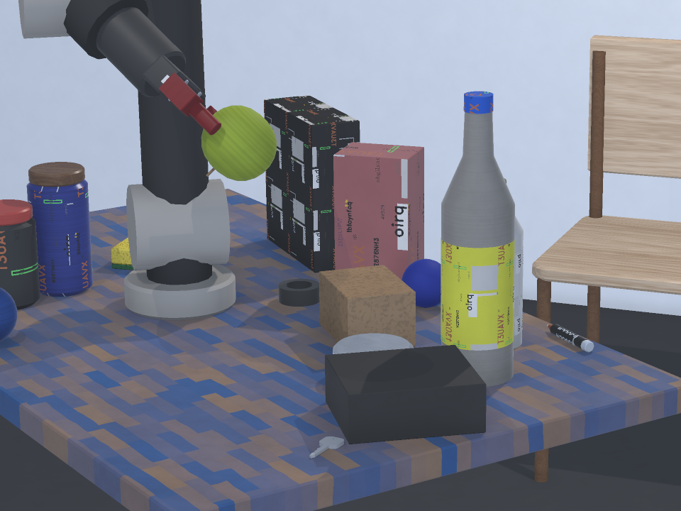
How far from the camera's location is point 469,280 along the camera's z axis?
6.805 feet

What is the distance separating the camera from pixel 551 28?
16.729ft

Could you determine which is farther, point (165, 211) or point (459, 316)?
point (165, 211)

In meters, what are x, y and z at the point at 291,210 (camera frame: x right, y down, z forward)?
(-0.062, -0.057, 2.554)

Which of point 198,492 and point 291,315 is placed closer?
point 198,492

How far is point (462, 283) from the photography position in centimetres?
207.8

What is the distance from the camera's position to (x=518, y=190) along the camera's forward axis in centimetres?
524.9

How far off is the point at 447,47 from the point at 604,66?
1005 mm

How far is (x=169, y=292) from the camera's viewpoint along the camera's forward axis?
7.621 ft

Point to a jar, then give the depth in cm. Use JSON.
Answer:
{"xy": [61, 227], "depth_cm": 239.5}

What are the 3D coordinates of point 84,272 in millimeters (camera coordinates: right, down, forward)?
(-306, 21, 2427)

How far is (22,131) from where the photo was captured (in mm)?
5777

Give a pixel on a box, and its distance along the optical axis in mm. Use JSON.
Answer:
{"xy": [404, 394], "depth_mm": 1953}

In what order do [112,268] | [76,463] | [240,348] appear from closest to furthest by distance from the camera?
[76,463]
[240,348]
[112,268]

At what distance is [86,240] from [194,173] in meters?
0.185

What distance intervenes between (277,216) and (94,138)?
3159 mm

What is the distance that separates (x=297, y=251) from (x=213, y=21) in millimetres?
2982

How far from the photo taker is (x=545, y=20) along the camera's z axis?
510.0cm

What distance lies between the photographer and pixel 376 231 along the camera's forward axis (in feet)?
7.854
